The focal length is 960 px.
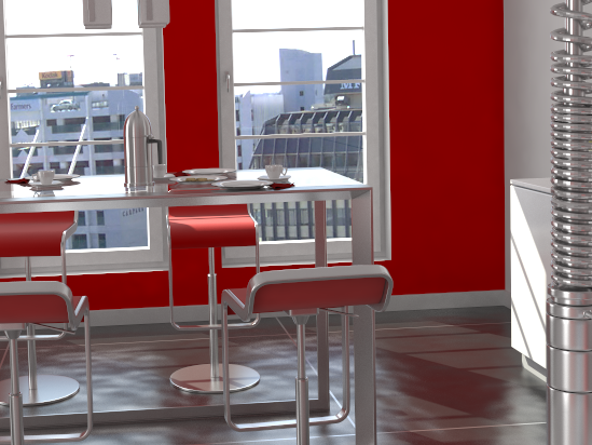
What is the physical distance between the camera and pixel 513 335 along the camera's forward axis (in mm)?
4614

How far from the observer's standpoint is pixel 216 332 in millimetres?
4422

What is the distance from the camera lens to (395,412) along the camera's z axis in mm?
4037

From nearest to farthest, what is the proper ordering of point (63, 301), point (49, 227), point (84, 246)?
point (63, 301), point (49, 227), point (84, 246)

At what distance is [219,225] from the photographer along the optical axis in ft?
13.9

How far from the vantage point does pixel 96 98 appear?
212 inches

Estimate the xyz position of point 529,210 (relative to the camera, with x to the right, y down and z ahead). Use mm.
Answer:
(1026, -60, 4353)

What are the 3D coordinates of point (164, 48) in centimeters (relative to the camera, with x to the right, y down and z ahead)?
(-74, -98, 530)

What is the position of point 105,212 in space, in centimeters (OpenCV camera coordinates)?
(-111, -6, 549)

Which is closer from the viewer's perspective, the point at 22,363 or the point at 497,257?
the point at 22,363

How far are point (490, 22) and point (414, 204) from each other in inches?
45.2

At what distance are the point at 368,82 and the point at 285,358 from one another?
1.79 m

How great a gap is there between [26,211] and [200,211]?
148cm

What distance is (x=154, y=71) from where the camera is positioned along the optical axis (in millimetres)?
5415

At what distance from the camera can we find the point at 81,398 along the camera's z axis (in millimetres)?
4198

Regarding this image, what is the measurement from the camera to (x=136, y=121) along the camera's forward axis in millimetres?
3374

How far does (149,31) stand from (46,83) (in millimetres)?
658

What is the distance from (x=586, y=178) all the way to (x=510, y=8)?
5.05 m

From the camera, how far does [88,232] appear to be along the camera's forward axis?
5487 mm

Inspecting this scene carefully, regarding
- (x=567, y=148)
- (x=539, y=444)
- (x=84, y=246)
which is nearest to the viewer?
(x=567, y=148)

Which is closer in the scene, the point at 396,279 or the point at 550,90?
the point at 550,90

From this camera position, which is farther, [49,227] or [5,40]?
[5,40]

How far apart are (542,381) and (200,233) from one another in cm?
166
